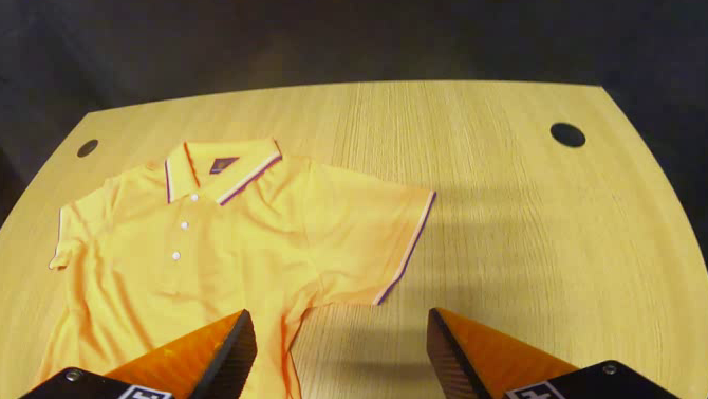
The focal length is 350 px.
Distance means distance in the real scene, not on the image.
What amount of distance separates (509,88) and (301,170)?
35.6cm

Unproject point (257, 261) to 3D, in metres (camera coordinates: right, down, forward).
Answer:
(-0.094, 0.071, 0.321)

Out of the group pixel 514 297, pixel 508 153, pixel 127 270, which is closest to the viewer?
pixel 514 297

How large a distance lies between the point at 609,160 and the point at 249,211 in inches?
18.21

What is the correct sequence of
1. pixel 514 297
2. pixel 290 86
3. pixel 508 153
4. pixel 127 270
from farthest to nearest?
1. pixel 290 86
2. pixel 508 153
3. pixel 127 270
4. pixel 514 297

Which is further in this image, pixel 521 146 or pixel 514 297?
pixel 521 146

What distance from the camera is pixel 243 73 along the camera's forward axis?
0.502 metres

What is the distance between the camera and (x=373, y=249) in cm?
32.6

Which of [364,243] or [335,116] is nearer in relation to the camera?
[364,243]

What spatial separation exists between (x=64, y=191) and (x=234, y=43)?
16.04 inches

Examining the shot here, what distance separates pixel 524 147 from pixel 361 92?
25.8cm

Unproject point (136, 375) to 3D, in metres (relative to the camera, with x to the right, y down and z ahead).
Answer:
(-0.070, 0.069, 0.081)

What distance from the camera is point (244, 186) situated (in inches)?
15.11

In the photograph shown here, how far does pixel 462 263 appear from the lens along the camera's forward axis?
1.000 ft

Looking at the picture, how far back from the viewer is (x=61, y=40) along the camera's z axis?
0.404 m

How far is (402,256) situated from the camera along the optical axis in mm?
317

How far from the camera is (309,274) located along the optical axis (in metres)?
0.314

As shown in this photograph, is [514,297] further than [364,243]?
No

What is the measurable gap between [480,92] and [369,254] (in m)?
0.335

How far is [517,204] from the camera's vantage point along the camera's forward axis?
0.338 metres

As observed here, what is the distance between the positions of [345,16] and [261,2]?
0.119 m

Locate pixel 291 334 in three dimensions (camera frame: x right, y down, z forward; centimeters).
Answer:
(-5.3, 13.7, 27.6)

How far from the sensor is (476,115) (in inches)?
17.20
